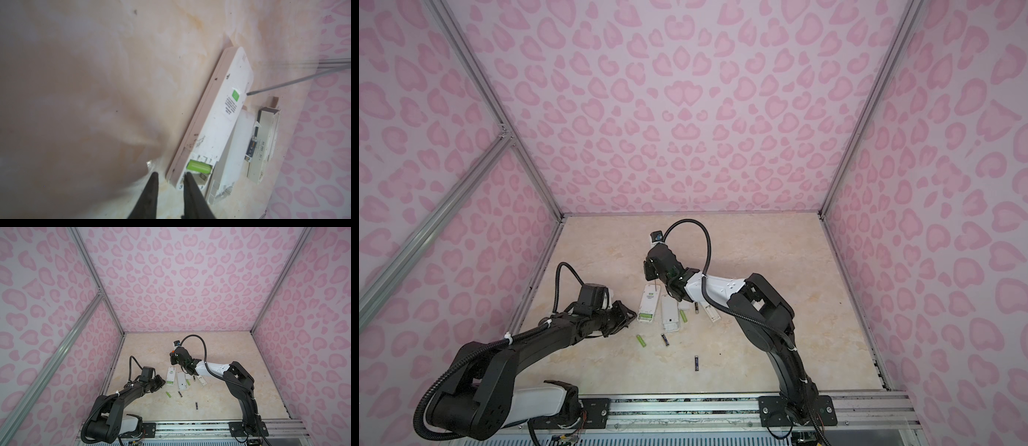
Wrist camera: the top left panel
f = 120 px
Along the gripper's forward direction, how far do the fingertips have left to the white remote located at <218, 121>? 1.5 in
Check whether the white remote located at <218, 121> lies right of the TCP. yes
